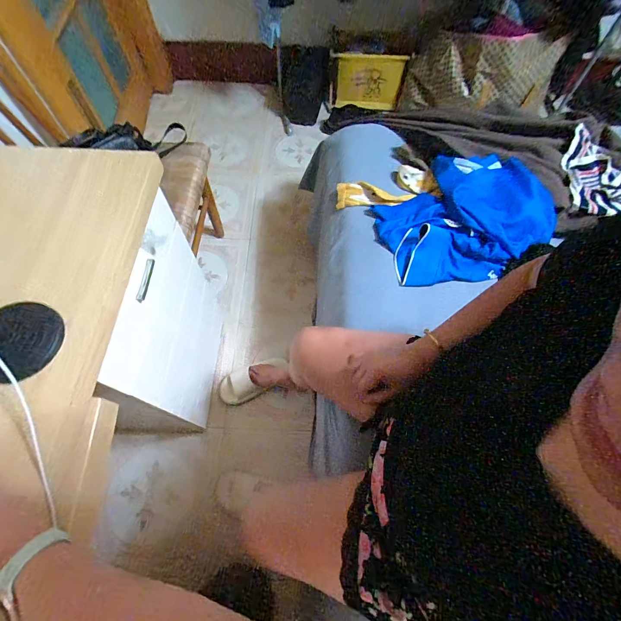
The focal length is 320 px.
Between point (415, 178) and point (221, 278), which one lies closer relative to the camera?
point (415, 178)

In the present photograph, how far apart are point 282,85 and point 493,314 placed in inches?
75.19

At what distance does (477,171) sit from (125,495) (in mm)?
1369

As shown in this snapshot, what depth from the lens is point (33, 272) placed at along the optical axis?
0.641m

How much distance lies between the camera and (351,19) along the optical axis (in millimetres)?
1201

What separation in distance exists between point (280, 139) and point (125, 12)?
868mm

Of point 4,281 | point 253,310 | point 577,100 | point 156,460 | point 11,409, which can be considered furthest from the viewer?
point 577,100

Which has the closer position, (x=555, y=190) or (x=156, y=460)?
(x=555, y=190)

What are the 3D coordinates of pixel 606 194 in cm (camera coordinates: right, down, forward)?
(72.7, -28.5, 79.1)

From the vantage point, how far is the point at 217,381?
1.147 m

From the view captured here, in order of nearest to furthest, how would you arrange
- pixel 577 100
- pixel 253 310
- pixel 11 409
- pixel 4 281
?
1. pixel 11 409
2. pixel 4 281
3. pixel 253 310
4. pixel 577 100

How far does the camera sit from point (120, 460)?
102.2cm

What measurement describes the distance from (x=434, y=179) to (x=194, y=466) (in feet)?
3.612

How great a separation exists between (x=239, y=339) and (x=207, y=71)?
1601 millimetres

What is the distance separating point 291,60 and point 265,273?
109.4 cm

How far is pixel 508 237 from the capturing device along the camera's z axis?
0.768 metres

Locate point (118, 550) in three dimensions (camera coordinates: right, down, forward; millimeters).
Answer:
(-555, 695, 931)

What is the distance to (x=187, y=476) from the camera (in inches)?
39.89

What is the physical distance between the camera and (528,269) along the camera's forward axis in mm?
477

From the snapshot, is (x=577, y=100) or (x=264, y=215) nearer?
(x=264, y=215)

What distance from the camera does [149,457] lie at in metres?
1.039

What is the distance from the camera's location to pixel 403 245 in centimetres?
79.5

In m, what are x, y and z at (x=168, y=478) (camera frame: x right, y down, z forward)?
(-0.448, 0.531, 1.016)
